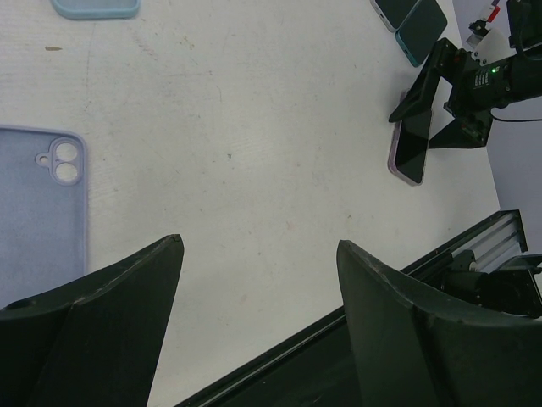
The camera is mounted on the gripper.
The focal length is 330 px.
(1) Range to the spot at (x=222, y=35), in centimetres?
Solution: about 37.5 cm
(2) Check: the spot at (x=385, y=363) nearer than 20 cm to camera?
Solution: yes
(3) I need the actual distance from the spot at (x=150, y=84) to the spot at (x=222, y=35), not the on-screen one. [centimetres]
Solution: about 10.8 cm
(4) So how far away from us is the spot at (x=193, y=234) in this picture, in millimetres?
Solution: about 340 mm
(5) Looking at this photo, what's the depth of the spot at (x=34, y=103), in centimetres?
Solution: about 27.7 cm
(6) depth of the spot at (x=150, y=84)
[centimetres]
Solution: about 32.9 cm
